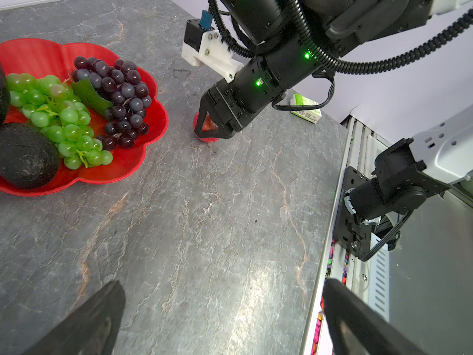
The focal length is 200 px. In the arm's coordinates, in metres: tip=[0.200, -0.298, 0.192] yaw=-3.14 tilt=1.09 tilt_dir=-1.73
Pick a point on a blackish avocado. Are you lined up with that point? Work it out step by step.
Blackish avocado: at (24, 155)
Spot straight below the gripper: (169, 314)
Offset right in the picture ≈ -0.164 m
Offset up in the picture ≈ 0.118 m
Picture right, in the arm's axes = (cos(yaw), sin(yaw)) = (cos(-3.14), sin(-3.14)) = (-1.000, -0.002)
Picture up, in the arm's axes = (-sin(yaw), cos(yaw)) = (0.002, -1.000)
Move = offset right · picture right + offset up · picture up = -0.164 · (-1.000, -0.002) + 0.118 · (0.002, -1.000) = (0.164, -0.118) m
New position = tip + move = (0.200, -0.298) + (0.164, -0.118) = (0.364, -0.416) m
Distance to move = √(0.164² + (-0.118)²) = 0.202 m
Lined up (within 0.02 m)? 0.202 ≥ 0.02, so no
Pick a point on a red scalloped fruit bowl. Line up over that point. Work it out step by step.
Red scalloped fruit bowl: at (38, 56)
Spot straight below the gripper: (169, 314)
Offset right in the picture ≈ -0.238 m
Offset up in the picture ≈ 0.301 m
Picture right, in the arm's axes = (cos(yaw), sin(yaw)) = (cos(-3.14), sin(-3.14)) = (-1.000, -0.002)
Picture up, in the arm's axes = (-sin(yaw), cos(yaw)) = (0.002, -1.000)
Move = offset right · picture right + offset up · picture up = -0.238 · (-1.000, -0.002) + 0.301 · (0.002, -1.000) = (0.239, -0.301) m
New position = tip + move = (0.200, -0.298) + (0.239, -0.301) = (0.439, -0.599) m
Distance to move = √(0.239² + (-0.301)²) = 0.384 m
Already lined up (within 0.02 m)? 0.384 ≥ 0.02, so no
